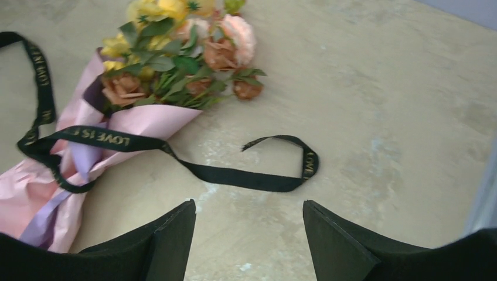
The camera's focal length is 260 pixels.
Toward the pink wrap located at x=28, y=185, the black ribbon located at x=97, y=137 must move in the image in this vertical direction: down.
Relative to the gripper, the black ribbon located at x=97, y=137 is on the left.
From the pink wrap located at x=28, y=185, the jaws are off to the right as seen in the photo.
